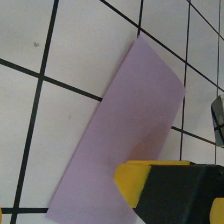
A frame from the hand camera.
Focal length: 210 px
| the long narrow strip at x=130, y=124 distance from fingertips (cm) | 13.9 |
